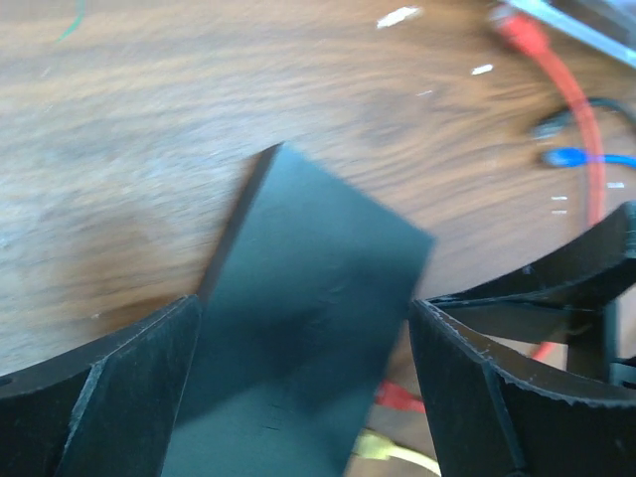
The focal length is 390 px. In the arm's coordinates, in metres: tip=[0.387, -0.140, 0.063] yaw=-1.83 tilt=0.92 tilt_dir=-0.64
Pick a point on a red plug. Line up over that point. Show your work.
Red plug: at (392, 397)
Where the gripper would land: (282, 297)
Error right in the image ≈ 0.068 m
Error up in the image ≈ -0.062 m
Image right, in the arm's axes = (cos(yaw), sin(yaw)) = (cos(-1.83), sin(-1.83)) = (-0.256, -0.967)
Image up, in the arm's axes = (-sin(yaw), cos(yaw)) = (0.967, -0.256)
Move = error right * image right + error up * image up = 0.068 * (-0.256, -0.967) + (-0.062) * (0.967, -0.256) = (-0.077, -0.050) m
Goal = tip + move = (0.387, -0.140) + (-0.077, -0.050) = (0.310, -0.190) m
Distance to move = sqrt((-0.077)^2 + (-0.050)^2) = 0.092 m
Already lined up (within 0.02 m)? 0.092 >= 0.02, so no
